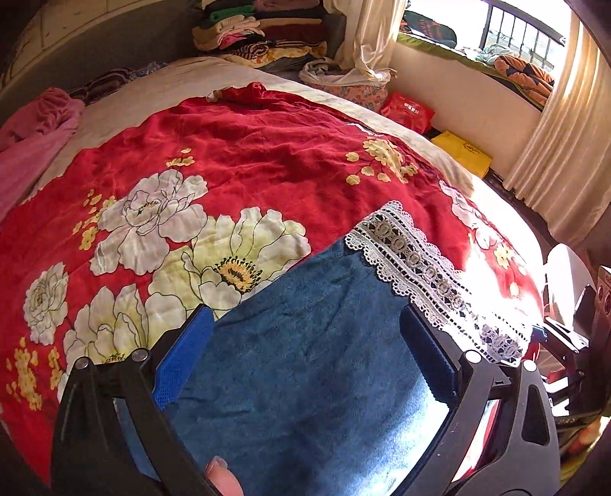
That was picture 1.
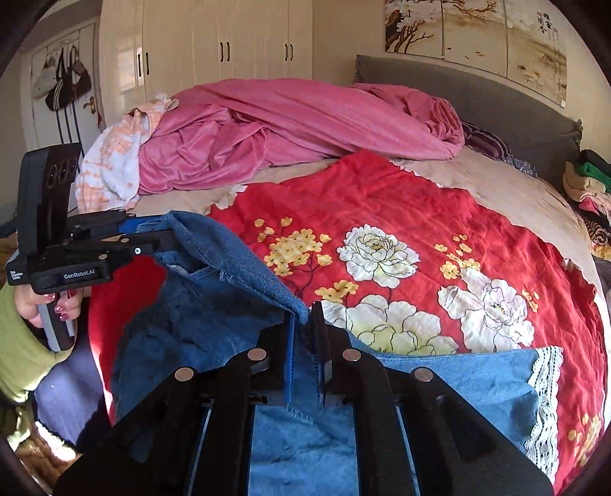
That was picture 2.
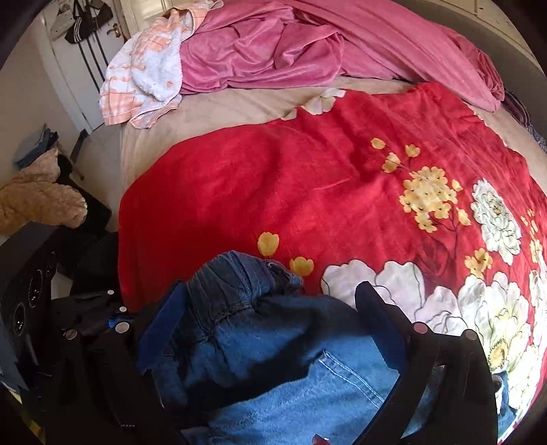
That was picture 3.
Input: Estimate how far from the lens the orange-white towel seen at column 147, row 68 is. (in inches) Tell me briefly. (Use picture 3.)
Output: 11.9 inches, roughly.
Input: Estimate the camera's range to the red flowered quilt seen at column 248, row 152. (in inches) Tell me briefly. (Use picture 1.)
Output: Looks like 11.8 inches.
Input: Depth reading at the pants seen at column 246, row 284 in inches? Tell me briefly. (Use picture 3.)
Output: That's 3.8 inches.
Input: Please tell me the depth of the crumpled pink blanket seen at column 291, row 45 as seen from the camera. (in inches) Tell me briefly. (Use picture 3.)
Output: I'd say 12.6 inches.
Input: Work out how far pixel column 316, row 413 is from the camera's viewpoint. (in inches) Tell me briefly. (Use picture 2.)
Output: 5.8 inches from the camera.
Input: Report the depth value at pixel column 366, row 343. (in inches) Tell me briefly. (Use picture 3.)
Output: Pixel column 366, row 343 sits about 3.3 inches away.
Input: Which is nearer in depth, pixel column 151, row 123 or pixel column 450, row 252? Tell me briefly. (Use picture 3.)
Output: Should be pixel column 450, row 252.
